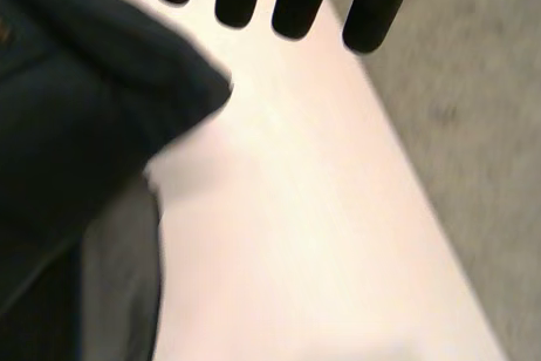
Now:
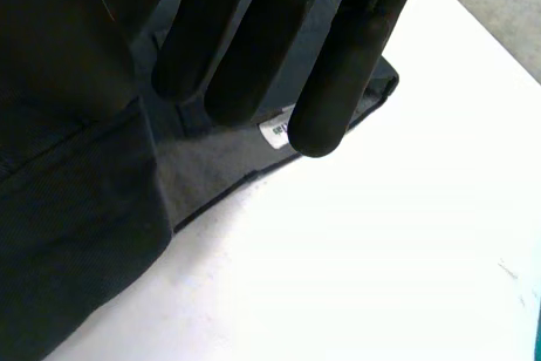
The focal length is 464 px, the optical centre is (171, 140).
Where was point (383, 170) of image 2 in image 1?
[248, 325]
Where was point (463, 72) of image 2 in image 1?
[377, 235]
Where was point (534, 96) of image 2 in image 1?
[443, 270]
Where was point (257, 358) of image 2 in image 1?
out of view
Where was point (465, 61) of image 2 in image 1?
[385, 224]
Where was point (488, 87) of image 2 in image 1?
[398, 254]
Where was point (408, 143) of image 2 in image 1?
[285, 302]
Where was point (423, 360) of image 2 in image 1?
out of view
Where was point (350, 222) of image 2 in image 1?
out of view
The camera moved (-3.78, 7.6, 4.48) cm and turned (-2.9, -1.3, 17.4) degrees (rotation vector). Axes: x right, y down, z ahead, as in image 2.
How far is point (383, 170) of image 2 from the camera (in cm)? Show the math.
Match in image 1: (248, 325)
Lens distortion: small
With the camera's turn undone = (248, 325) rotated by (2.9, 1.3, -17.4) degrees = (305, 267)
Shift in y = 267 - 170 = 97 px
Pixels from centre = 267 - 140 = 127 px
Depth = (focal length * move down - pixels from centre * move ahead) / shift = (464 * 7.6 - 127 * 4.48) / 97 = (3526.4 - 568.96) / 97 = 2957.44 / 97 = 30.5 cm
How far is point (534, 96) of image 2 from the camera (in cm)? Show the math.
Match in image 1: (443, 270)
Lens distortion: too large to triangulate
Depth by eye ≈ 54.1 cm
